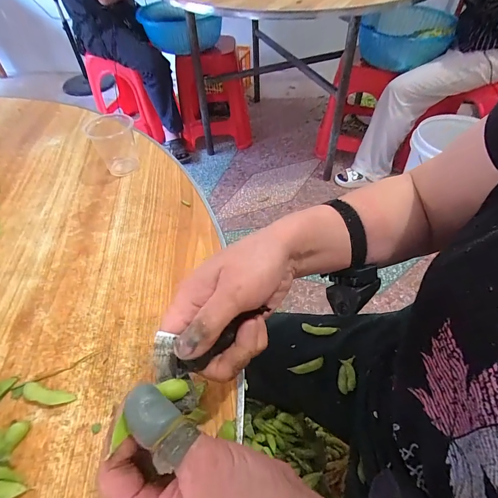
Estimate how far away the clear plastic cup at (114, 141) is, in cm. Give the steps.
Endpoints: (114, 113), (114, 176)
Actual size ≈ 9.0 cm
Size in pixels = 176 − 113 = 63 px
Focal length ≈ 320 px
Depth = focal length × actual size / size in pixels = 320 × 9.0 / 63 = 45.7 cm
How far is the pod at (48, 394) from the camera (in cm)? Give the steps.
Endpoints: (23, 385), (76, 399)
Actual size ≈ 4.5 cm
Size in pixels = √((76 − 23)² + (399 − 385)²) = 55 px
Depth = focal length × actual size / size in pixels = 320 × 4.5 / 55 = 26.2 cm
